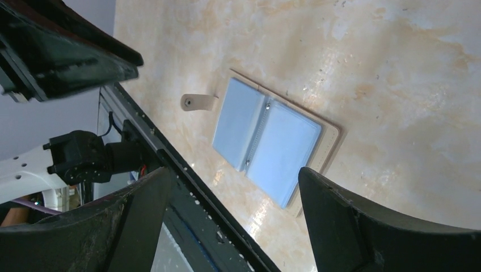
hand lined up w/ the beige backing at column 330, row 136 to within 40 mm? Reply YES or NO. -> NO
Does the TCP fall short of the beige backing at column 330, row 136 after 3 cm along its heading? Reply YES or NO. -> YES
